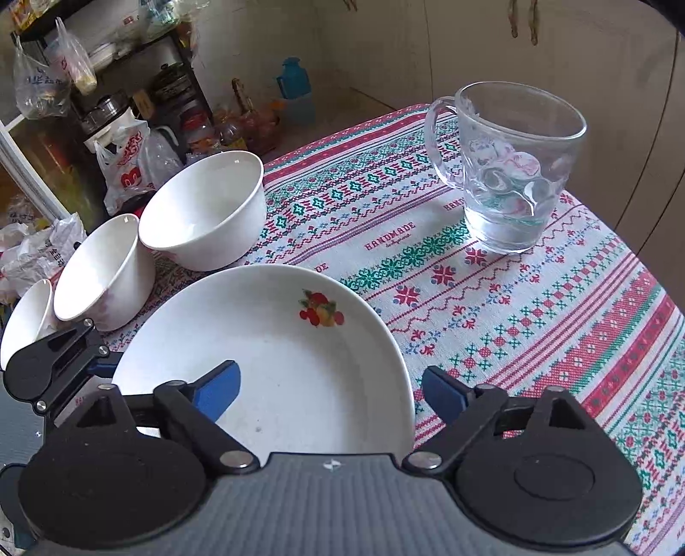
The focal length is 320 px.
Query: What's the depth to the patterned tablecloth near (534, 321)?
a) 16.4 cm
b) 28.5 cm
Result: a
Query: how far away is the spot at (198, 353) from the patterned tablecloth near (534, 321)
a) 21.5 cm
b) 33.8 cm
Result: a
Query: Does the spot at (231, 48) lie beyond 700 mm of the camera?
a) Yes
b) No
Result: a
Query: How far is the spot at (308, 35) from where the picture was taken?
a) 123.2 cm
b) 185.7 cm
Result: a
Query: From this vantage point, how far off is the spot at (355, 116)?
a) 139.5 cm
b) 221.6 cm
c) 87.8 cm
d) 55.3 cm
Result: a
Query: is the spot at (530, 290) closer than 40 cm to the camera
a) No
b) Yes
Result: b
